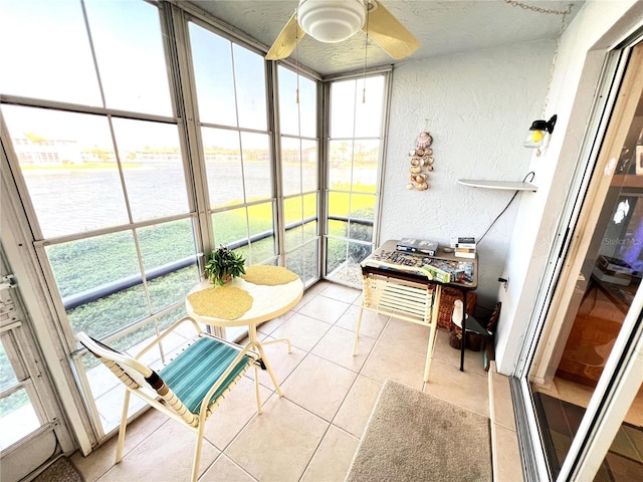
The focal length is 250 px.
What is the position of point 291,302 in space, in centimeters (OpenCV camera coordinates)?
(-18, 38, 153)

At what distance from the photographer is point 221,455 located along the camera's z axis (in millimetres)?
1376

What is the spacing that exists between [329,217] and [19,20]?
262 centimetres

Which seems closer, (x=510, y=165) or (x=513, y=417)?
(x=513, y=417)

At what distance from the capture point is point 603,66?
117 cm

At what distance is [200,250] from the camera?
5.82 ft

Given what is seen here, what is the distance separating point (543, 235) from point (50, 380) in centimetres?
275

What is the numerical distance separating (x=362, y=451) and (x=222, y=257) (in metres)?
1.45

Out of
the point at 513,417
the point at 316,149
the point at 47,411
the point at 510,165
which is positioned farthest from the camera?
the point at 316,149

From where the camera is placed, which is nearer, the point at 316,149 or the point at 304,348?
the point at 304,348

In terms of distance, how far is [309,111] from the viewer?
2688 millimetres

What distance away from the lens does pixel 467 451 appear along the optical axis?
1377mm

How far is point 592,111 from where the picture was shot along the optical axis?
122 cm

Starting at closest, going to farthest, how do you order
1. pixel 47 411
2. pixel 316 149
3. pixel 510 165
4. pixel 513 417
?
pixel 47 411, pixel 513 417, pixel 510 165, pixel 316 149

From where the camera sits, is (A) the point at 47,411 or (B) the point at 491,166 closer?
(A) the point at 47,411

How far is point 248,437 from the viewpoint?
147 centimetres

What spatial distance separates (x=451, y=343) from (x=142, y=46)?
3.03m

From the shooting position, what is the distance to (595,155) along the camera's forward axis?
4.02 ft

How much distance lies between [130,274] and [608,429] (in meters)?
2.21

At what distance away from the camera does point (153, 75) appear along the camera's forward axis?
4.60ft

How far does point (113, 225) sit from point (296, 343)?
1624mm

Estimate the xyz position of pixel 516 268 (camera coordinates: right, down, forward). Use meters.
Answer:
(1.43, 0.20, 1.82)

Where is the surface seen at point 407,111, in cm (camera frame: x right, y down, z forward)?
(84, -126, 241)
